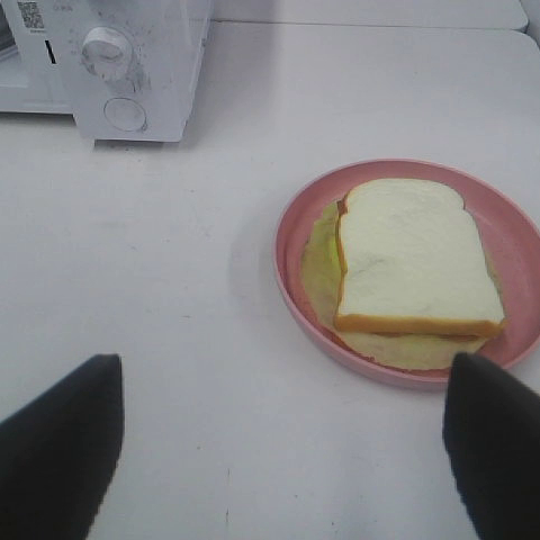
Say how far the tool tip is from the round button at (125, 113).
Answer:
~42.6 cm
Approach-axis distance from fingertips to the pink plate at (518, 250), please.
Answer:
~31.7 cm
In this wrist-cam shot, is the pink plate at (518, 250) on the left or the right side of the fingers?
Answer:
Right
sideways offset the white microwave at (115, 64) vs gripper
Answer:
Left by 12.5 cm
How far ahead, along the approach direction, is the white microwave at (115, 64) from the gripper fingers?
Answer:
~36.1 cm
